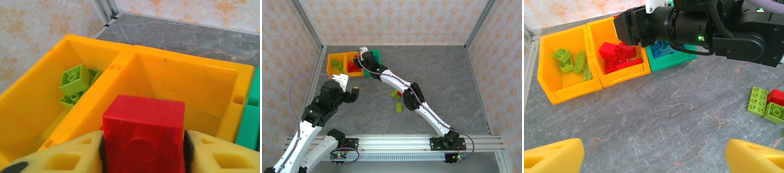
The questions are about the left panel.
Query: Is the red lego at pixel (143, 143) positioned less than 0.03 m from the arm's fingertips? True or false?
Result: true
